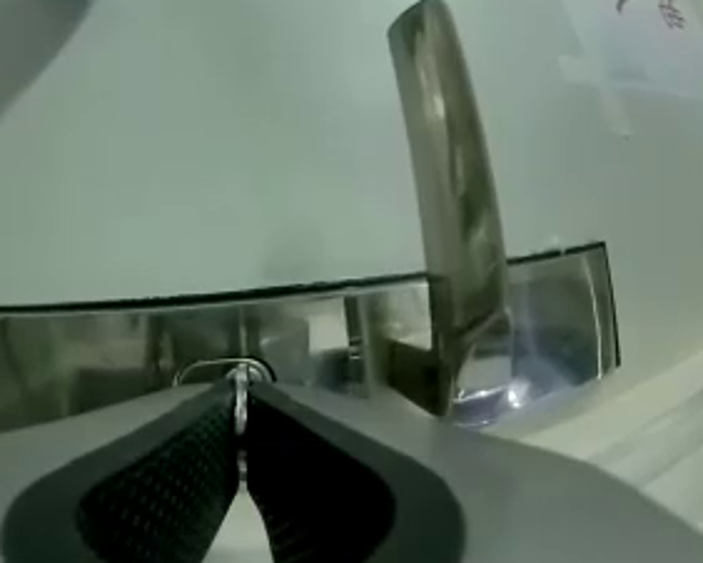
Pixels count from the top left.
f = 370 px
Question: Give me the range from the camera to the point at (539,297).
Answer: 19.5 cm

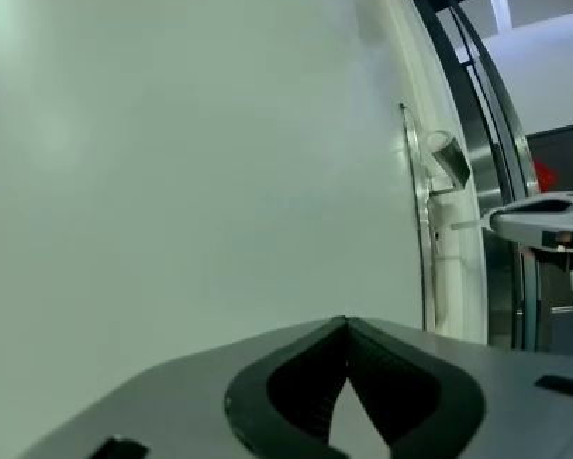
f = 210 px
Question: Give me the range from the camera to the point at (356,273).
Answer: 15.2 cm

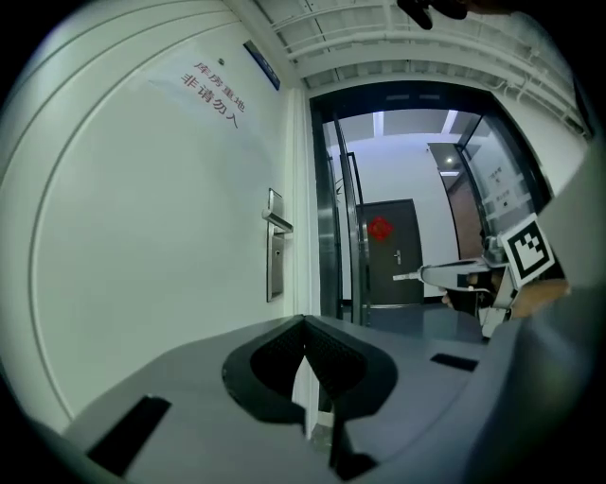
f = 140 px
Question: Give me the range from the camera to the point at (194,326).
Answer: 18.3 cm

